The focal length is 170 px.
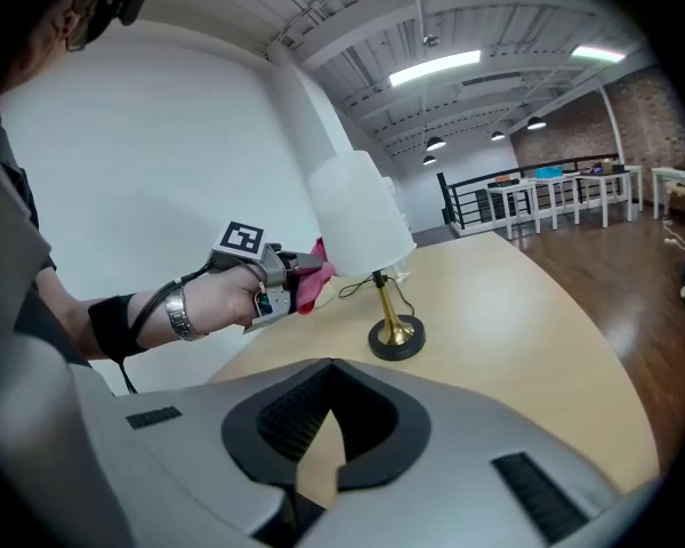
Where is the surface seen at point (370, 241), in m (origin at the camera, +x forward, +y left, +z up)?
(0.239, -0.040, 0.046)

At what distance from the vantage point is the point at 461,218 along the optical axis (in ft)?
10.125

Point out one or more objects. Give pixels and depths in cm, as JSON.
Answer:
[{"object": "shade", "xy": [355, 209], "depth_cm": 23.3}]

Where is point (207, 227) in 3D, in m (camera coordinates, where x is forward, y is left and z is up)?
(0.569, 0.549, 0.188)

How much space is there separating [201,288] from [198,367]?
0.524 metres

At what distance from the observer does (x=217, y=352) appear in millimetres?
512

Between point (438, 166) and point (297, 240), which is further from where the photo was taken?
point (438, 166)

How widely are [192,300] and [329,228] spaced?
209 millimetres

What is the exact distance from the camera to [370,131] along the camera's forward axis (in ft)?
12.702

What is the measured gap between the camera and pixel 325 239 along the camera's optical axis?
0.896 ft

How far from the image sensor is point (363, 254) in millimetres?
243

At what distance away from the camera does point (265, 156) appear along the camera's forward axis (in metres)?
0.888

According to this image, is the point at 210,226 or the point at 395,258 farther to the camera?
the point at 210,226

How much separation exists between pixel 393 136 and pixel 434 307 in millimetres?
5493

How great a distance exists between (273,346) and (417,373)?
0.468 metres

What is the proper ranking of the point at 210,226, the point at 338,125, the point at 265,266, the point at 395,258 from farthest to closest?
the point at 338,125 > the point at 210,226 > the point at 395,258 > the point at 265,266

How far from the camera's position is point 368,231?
9.32 inches

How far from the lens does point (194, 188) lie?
1.726 ft
